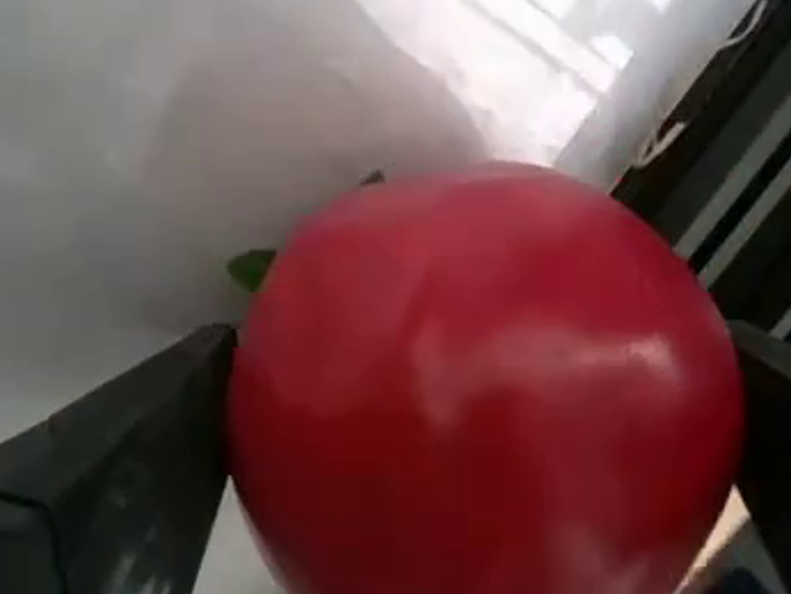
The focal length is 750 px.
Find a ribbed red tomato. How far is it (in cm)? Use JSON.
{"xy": [483, 412], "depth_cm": 7.4}
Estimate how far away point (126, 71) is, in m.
0.095
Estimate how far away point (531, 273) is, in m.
0.079
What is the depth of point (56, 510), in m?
0.062
